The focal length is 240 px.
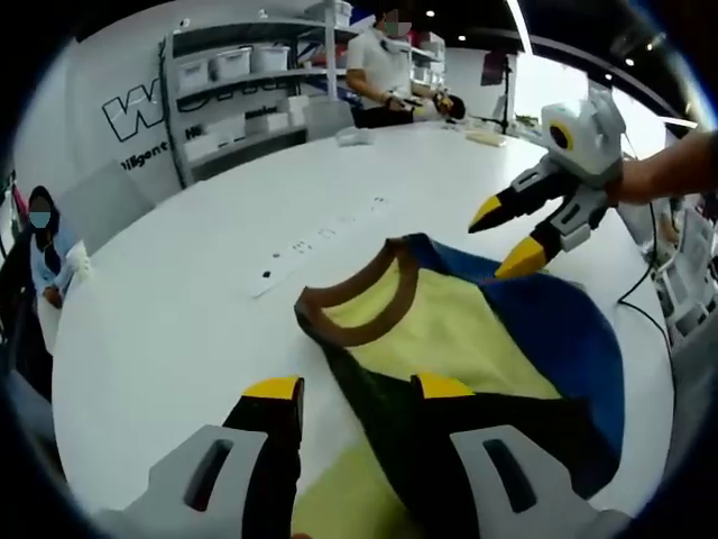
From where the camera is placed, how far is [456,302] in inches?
8.19

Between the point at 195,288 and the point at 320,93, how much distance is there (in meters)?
2.993

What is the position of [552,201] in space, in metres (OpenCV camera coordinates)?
(0.453, -0.161, 0.421)

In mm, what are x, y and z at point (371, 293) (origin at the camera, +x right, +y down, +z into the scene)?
(8, 23, 224)

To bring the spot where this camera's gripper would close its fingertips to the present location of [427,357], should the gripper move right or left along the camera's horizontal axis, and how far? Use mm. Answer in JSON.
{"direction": "right", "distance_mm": 52}

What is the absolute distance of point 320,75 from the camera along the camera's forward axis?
2120 mm

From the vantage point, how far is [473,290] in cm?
20.4

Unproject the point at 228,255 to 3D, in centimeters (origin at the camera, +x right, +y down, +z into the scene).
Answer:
(-18.3, -1.8, 28.6)

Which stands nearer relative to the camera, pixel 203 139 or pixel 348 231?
pixel 348 231

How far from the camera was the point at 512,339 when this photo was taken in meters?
0.171

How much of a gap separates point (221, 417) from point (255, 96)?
2.742 m

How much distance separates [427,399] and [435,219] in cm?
29.6

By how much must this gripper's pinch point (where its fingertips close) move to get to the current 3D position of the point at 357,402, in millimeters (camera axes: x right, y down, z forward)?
(-2, 40, 19)

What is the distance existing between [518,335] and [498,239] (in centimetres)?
17.1

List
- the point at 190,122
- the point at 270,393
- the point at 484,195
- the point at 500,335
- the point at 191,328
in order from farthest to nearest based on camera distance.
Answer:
the point at 190,122 > the point at 484,195 > the point at 191,328 > the point at 500,335 > the point at 270,393

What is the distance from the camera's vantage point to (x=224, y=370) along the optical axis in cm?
16.5

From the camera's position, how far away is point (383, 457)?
112 mm

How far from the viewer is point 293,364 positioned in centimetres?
17.3

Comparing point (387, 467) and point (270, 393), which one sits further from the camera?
point (387, 467)

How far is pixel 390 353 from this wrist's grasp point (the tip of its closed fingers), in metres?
0.058

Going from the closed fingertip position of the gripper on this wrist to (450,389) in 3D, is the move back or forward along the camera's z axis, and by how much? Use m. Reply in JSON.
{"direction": "back", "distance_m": 0.039}

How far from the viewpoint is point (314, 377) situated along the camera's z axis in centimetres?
16.4

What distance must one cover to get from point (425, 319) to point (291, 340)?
0.385 feet

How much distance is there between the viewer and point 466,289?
0.688 ft

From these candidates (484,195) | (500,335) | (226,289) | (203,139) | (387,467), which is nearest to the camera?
(387,467)

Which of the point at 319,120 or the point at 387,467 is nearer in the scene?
the point at 387,467

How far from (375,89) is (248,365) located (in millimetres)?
1432
